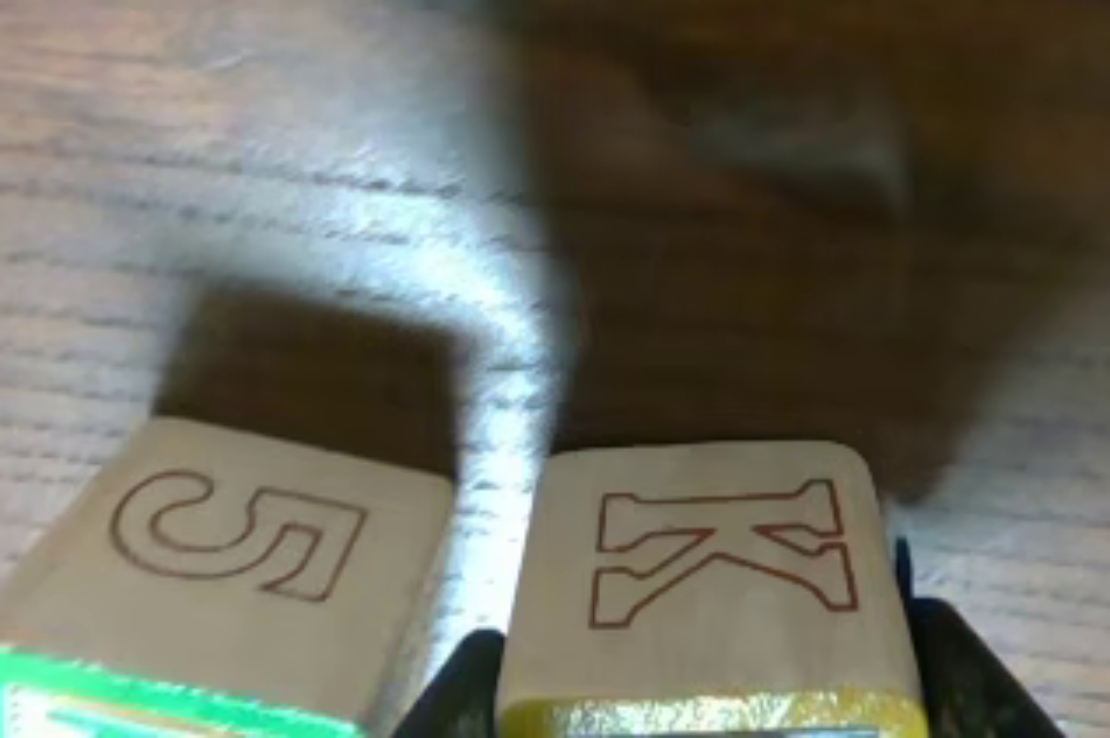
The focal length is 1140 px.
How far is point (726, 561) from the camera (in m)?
0.09
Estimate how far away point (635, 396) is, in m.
0.10
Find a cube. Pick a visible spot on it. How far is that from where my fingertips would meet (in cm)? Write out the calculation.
Where the fingertips would meet: at (676, 716), depth ≈ 9.5 cm
Cube: at (709, 694), depth ≈ 7.8 cm
Forward = object depth - fingertip depth = 7.8 - 9.5 = -1.7 cm
Right of the fingertips ≈ 0.2 cm
Down from the fingertips ≈ -0.8 cm
Straight-line distance = sqrt(forward^2 + right^2 + down^2) = sqrt((-1.7)^2 + 0.2^2 + (-0.8)^2) = 1.9 cm
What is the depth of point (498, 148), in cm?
9.3
